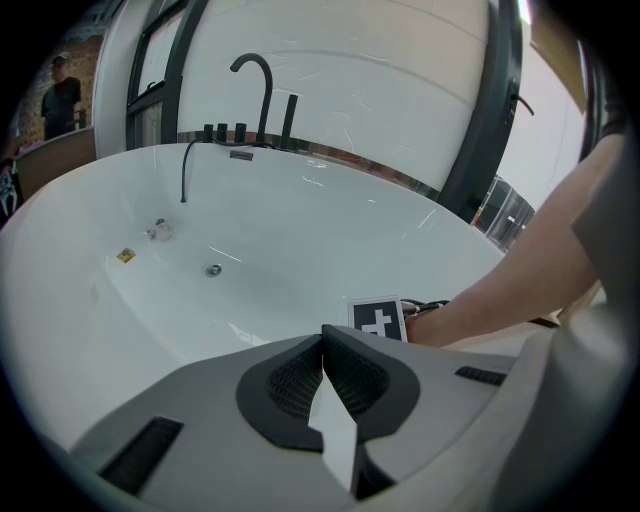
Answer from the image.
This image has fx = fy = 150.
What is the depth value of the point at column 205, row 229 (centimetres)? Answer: Around 60.1 centimetres
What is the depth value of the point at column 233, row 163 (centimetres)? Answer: Around 47.3 centimetres
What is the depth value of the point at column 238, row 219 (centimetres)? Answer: Around 55.8 centimetres
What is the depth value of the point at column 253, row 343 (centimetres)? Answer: Around 36.9 centimetres
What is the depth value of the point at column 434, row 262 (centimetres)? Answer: Around 47.7 centimetres
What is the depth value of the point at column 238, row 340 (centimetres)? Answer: Around 36.3 centimetres
